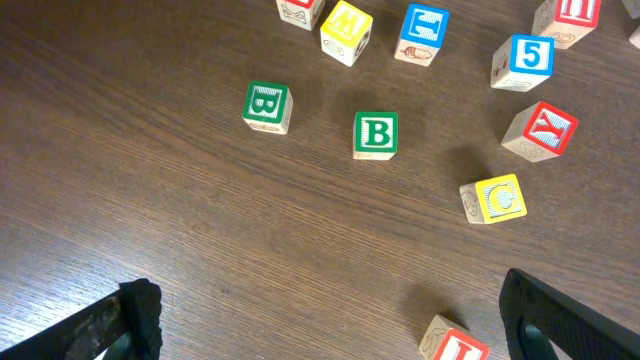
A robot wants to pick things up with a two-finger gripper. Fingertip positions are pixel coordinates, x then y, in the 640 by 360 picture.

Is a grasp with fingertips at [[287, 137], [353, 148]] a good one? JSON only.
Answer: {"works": false, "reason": "finger_hits_object"}

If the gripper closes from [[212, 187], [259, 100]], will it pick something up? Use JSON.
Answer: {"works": false, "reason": "finger_hits_object"}

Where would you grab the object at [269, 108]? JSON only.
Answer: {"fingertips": [[240, 107], [303, 118]]}

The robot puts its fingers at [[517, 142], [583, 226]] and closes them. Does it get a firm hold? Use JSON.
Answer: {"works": false, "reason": "finger_hits_object"}

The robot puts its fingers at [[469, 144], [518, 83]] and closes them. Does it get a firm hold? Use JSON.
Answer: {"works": false, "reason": "misses"}

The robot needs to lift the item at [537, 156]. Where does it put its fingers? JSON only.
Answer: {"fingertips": [[494, 121], [569, 147]]}

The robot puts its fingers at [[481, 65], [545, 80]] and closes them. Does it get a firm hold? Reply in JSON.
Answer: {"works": true}

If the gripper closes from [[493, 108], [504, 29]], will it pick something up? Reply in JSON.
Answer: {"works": true}

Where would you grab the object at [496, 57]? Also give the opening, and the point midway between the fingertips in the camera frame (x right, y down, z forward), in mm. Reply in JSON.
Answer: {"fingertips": [[468, 67], [560, 66]], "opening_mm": 72, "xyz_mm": [155, -91, 257]}

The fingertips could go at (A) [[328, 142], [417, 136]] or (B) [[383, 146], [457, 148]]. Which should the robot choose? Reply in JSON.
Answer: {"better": "A", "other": "finger_hits_object"}

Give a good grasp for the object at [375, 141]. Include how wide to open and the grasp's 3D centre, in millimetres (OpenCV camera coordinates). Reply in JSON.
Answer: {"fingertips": [[339, 140], [406, 141]], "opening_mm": 52, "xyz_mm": [41, -32, 256]}

